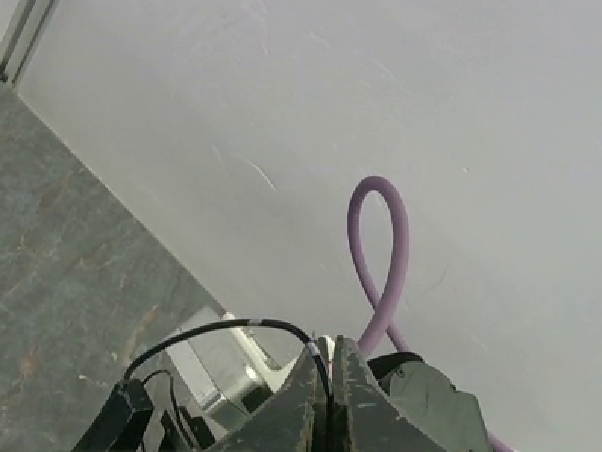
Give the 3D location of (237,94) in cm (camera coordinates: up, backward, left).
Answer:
(16.1, -76.0, 7.8)

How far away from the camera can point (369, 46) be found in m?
0.68

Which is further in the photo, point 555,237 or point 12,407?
point 555,237

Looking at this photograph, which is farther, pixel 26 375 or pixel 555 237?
pixel 555 237

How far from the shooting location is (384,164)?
71.6cm

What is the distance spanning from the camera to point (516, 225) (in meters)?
0.68

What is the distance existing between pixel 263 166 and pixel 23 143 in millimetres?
308

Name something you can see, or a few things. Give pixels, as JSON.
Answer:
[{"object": "cables", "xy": [216, 326]}]

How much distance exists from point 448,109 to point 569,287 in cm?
25.3

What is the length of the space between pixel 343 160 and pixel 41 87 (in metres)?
0.45

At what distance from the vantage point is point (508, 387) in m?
0.76

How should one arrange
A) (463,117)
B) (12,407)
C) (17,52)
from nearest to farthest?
(12,407) → (463,117) → (17,52)

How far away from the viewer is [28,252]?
693 millimetres

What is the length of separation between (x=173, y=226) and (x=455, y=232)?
15.57 inches

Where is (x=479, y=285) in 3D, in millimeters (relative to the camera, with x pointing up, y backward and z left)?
(-74, -722, -222)

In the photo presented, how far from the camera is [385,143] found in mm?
706

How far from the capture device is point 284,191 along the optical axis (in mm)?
782

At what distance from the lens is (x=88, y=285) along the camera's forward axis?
0.71 meters
